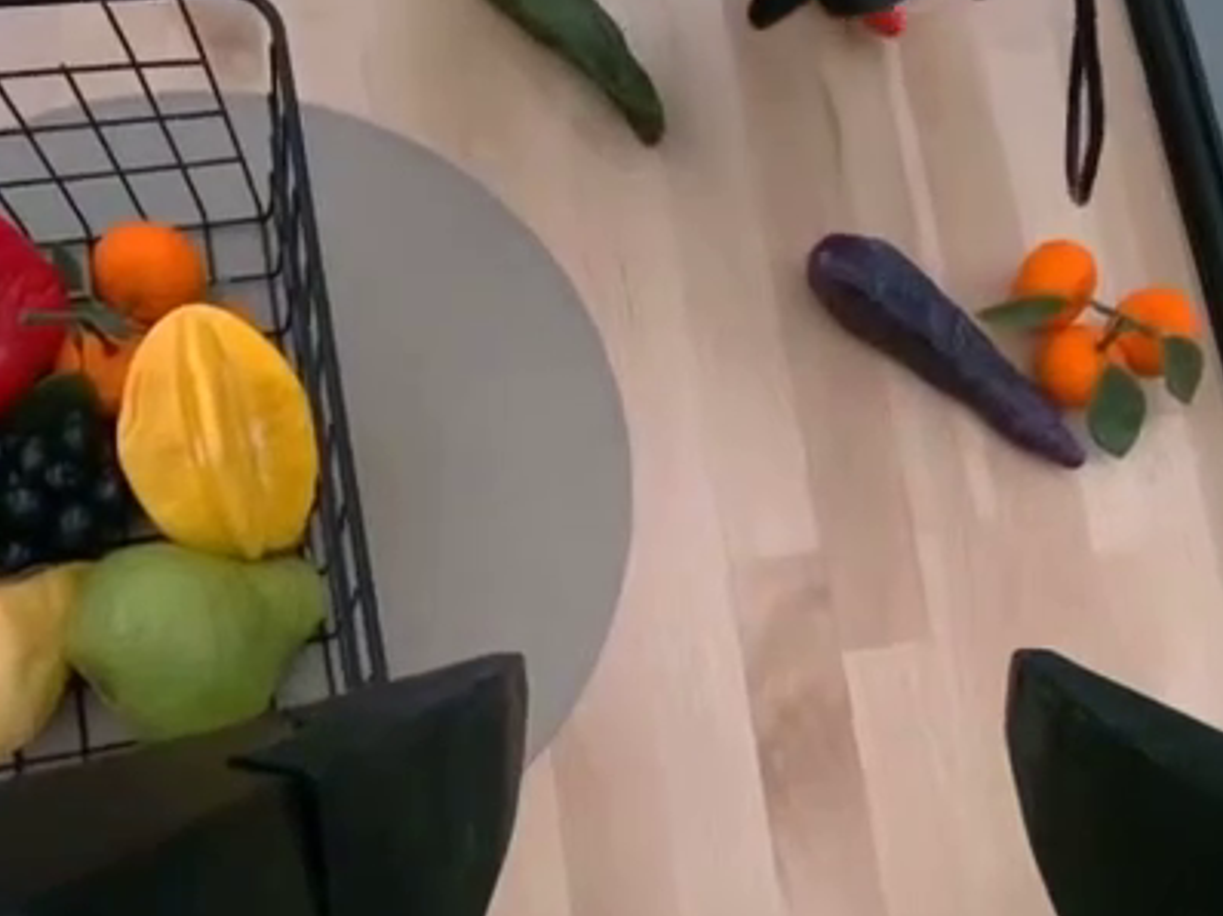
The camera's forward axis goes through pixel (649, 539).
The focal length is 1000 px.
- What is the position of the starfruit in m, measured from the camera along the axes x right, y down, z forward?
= (-0.160, -0.041, 0.373)
